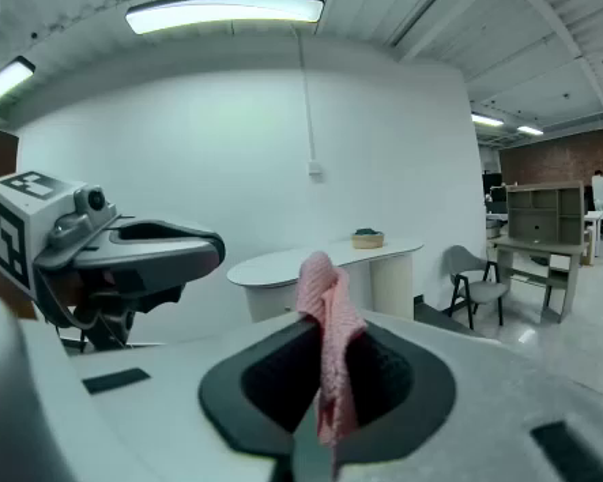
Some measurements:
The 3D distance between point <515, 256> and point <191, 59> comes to 5.4 metres.
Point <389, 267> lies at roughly 1.2 metres from the camera.
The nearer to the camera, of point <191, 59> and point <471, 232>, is point <191, 59>.
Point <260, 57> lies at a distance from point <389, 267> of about 1.9 metres.
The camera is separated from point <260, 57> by 1.3 metres.
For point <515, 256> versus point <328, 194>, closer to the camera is point <328, 194>.
